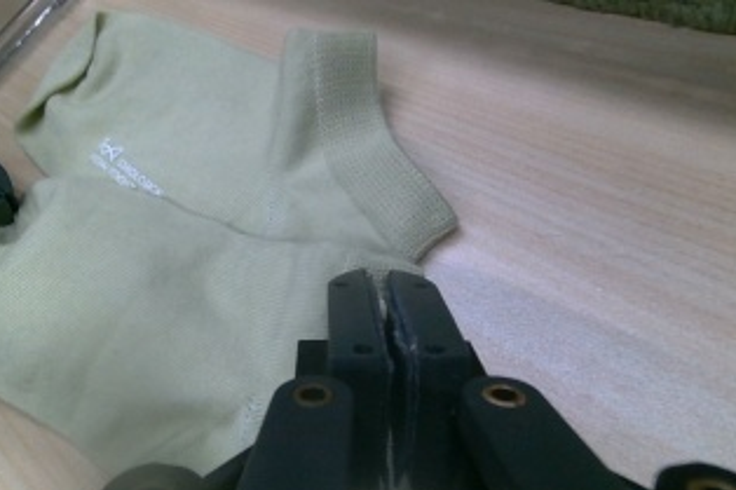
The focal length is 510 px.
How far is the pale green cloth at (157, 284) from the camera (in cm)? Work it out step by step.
Real size: about 13.2 cm
Edge pixels: (58, 429), (330, 33)
Apparent size = sqrt((330 - 58)^2 + (429 - 33)^2) = 480 px
Distance = focal length * real size / apparent size = 510 * 13.2 / 480 = 14.0 cm
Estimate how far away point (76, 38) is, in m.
0.219
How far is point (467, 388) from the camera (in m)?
0.072
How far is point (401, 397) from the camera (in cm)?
8.0
